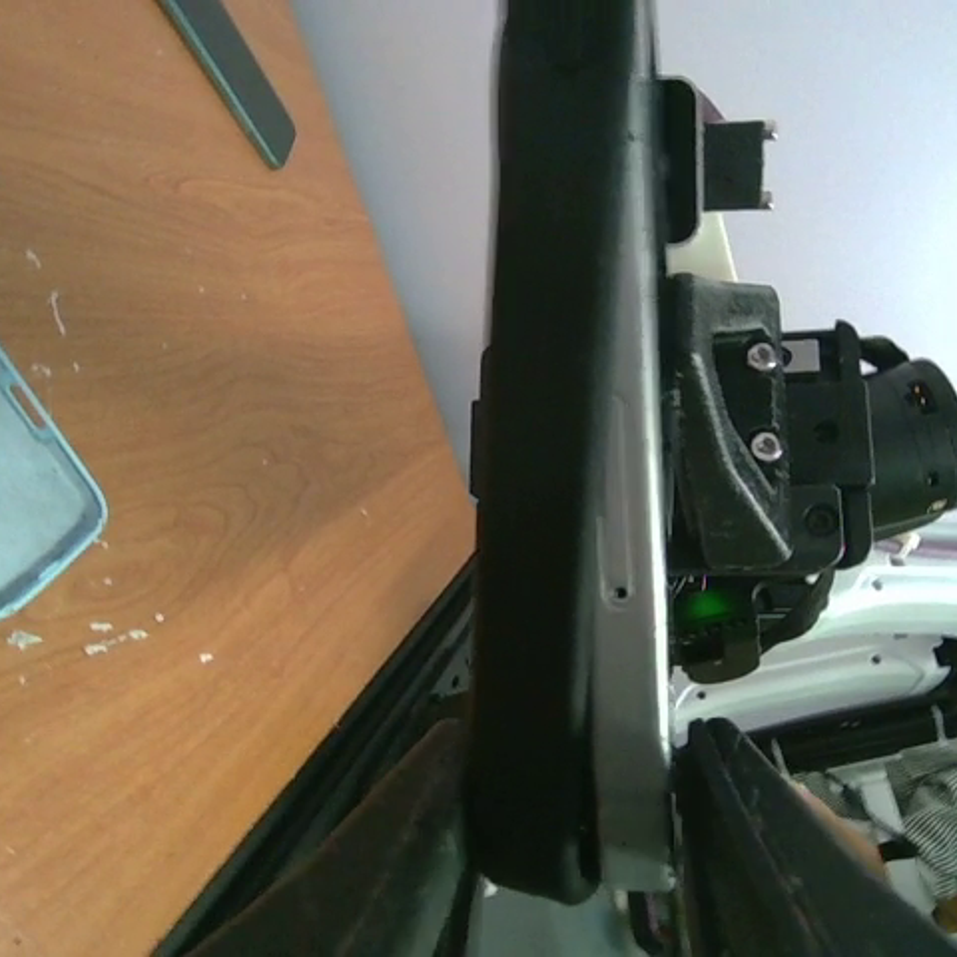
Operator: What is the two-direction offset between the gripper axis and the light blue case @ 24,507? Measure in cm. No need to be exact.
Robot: left 21 cm; down 6 cm
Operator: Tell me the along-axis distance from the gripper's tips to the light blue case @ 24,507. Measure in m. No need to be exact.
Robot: about 0.18 m
